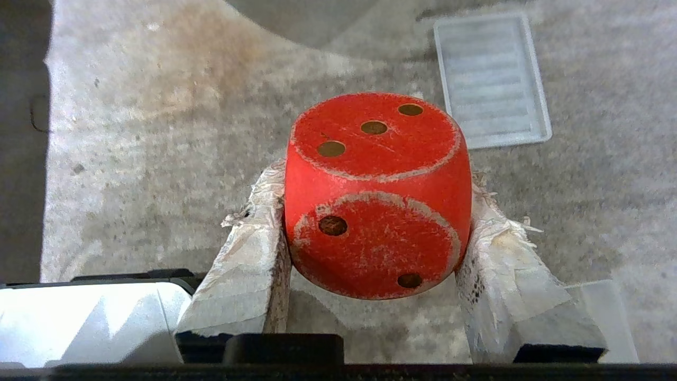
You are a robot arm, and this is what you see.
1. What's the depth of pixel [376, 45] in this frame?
~0.707m
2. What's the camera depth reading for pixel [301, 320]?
~0.628m
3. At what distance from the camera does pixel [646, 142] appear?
~0.634m
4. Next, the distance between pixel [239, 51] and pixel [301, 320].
~0.571m
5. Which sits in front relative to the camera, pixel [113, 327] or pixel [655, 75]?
pixel [113, 327]
